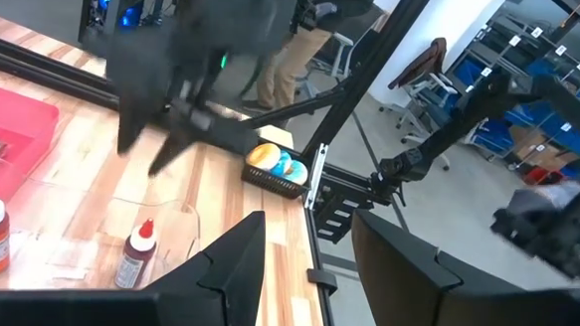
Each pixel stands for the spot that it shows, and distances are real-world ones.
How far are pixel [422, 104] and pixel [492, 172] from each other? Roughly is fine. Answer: 1747 mm.
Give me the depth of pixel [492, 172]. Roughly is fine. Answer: 5021 mm.
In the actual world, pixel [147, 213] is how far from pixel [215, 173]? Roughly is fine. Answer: 178 mm.
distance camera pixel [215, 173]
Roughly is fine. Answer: 662 mm.
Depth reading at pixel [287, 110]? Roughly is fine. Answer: 703 mm.
